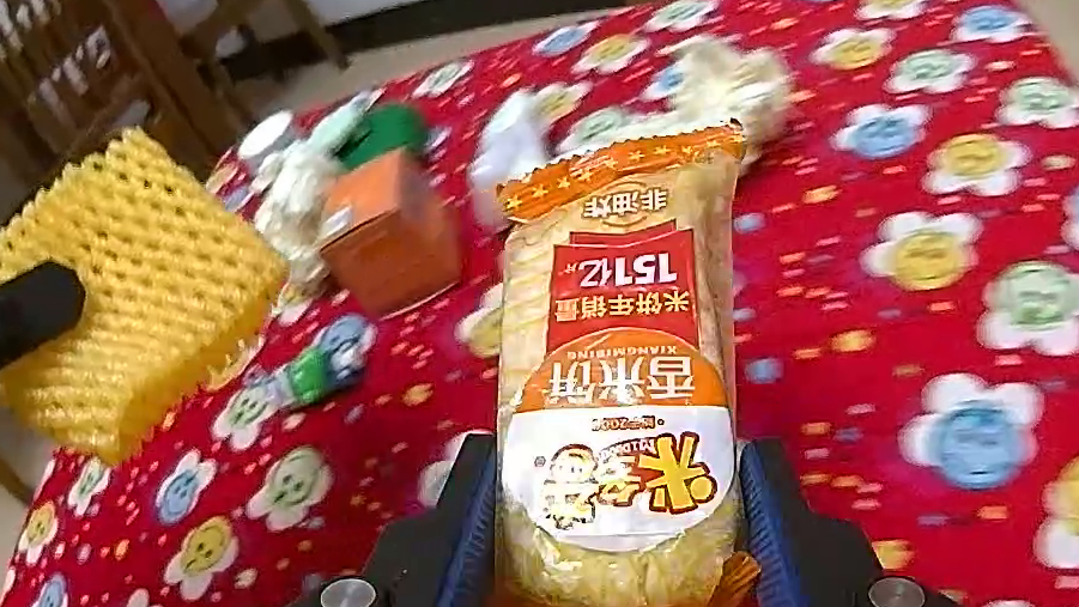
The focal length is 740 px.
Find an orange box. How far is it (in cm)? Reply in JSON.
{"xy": [391, 248], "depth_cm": 29.0}
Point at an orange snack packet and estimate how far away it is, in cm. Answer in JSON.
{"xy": [617, 313], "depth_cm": 12.0}
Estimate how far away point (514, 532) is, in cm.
10.3
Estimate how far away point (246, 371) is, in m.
0.32
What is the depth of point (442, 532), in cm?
9.0
